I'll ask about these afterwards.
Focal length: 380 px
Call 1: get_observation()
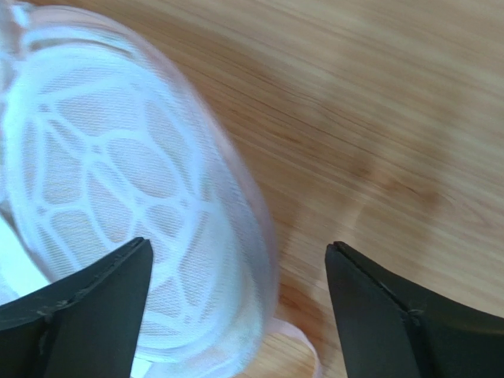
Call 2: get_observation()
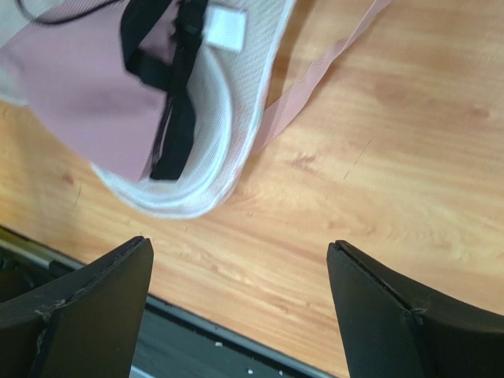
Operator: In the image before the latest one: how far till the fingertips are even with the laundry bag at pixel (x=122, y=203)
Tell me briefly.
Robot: Close to 43 millimeters.
